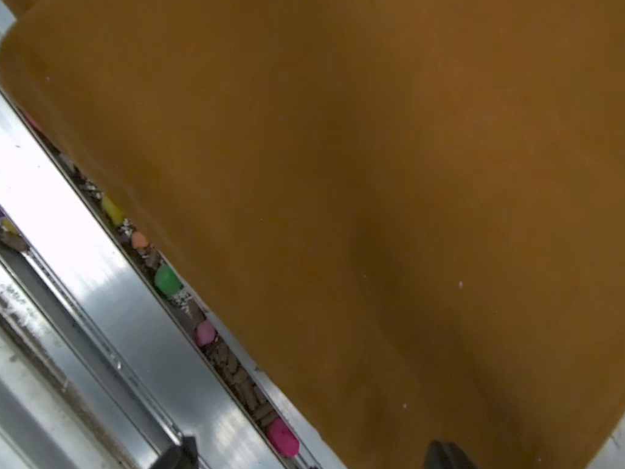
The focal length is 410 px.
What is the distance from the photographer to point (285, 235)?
5.42 inches

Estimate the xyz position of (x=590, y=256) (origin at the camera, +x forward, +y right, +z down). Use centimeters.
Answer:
(17.0, 11.2, 0.8)

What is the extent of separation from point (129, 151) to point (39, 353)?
7.2cm

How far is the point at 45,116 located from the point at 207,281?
6.3 cm

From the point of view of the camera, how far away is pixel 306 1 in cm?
13.1

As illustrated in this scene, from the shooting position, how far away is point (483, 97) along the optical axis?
155 millimetres

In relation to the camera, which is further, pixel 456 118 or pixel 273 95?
pixel 456 118

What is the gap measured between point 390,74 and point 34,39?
108mm

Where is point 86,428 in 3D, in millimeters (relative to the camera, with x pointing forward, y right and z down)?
(136, -78, 62)

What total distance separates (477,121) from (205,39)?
100 mm

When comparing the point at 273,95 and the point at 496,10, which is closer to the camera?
the point at 273,95

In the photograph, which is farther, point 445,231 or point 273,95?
point 445,231

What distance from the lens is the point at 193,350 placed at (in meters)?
0.14

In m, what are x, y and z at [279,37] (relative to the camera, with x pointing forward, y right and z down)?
(0.129, -0.011, -0.058)

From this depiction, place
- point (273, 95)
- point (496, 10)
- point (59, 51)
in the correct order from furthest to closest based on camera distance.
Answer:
point (496, 10) > point (273, 95) > point (59, 51)

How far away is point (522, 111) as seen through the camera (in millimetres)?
159

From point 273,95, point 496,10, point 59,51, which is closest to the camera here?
point 59,51

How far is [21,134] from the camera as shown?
129 millimetres

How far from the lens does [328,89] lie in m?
0.14

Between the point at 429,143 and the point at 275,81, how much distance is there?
2.38 inches

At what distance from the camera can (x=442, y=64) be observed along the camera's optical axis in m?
0.15

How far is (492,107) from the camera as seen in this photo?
0.16m
